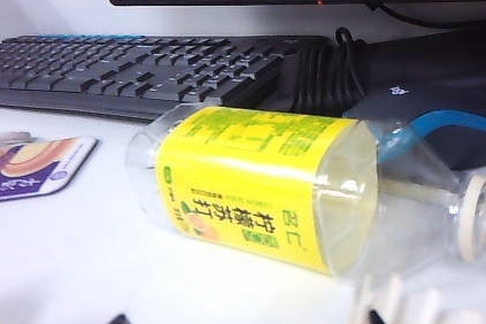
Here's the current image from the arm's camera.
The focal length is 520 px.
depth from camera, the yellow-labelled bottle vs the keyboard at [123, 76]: closer
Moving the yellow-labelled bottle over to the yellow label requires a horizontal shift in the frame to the left.
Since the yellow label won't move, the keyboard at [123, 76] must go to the right in the image to meet it.
